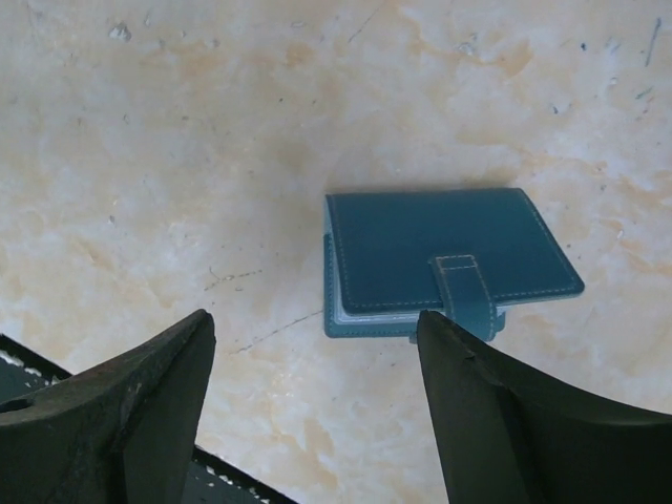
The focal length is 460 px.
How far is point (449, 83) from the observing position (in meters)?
0.235

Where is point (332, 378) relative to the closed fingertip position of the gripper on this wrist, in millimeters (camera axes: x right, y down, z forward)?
(4, 52, 113)

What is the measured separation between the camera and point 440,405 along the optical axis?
0.396 feet

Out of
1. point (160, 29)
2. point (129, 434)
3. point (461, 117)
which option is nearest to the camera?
point (129, 434)

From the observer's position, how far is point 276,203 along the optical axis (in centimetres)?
23.8

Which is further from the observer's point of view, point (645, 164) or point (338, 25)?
point (645, 164)

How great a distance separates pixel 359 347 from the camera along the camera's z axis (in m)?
0.260

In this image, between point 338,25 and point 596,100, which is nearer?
point 338,25

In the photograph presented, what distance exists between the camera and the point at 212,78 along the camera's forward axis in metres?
0.222

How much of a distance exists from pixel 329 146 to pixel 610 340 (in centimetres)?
20.7

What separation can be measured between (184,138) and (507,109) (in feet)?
0.552

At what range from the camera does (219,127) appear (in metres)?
0.227

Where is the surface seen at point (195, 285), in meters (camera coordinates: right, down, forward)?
(-0.075, 0.018, 0.242)

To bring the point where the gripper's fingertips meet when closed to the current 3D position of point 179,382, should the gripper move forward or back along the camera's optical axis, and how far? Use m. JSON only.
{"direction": "back", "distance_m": 0.041}

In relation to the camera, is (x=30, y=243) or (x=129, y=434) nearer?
(x=129, y=434)

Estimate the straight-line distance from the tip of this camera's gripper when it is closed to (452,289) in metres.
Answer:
0.066

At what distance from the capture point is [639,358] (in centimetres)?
28.2

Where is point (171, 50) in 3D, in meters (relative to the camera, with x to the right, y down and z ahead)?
(-0.079, -0.097, 0.217)

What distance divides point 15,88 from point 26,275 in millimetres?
92

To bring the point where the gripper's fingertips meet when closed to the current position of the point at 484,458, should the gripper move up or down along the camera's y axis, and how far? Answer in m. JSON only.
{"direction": "down", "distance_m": 0.019}

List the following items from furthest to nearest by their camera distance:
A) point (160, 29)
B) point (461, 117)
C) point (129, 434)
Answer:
point (461, 117) > point (160, 29) > point (129, 434)

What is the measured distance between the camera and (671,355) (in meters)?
0.284

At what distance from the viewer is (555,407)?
0.070 m

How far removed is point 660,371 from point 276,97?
0.940 ft

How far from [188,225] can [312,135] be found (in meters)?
0.079

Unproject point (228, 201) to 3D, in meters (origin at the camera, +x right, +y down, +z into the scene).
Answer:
(-0.056, -0.026, 0.235)

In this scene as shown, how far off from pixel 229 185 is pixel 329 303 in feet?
0.265
